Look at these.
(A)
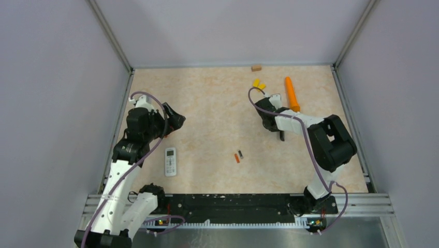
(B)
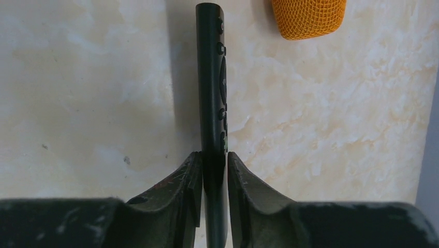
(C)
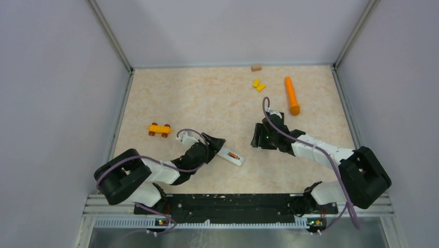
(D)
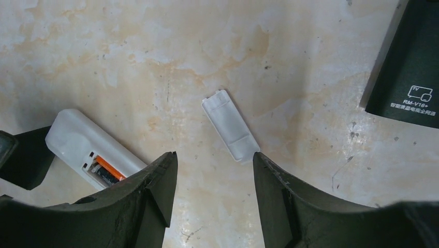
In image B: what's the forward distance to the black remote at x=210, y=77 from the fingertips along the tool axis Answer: Close to 0.019 m.
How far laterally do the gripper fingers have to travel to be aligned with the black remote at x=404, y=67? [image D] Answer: Should be 0.104 m to the right.
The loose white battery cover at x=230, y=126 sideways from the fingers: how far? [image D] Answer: Roughly 0.013 m to the right for the loose white battery cover at x=230, y=126.
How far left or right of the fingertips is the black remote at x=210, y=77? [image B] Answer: Roughly 0.001 m to the left for the black remote at x=210, y=77.
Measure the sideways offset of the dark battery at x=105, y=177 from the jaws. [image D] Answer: I'd say 0.107 m to the left.
